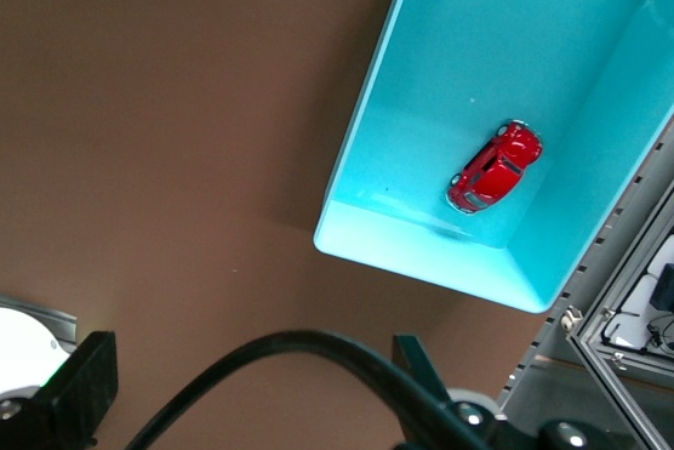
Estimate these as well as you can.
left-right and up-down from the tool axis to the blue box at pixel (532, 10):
right: 23.3 cm and up: 17.5 cm
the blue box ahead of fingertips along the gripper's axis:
27.5 cm
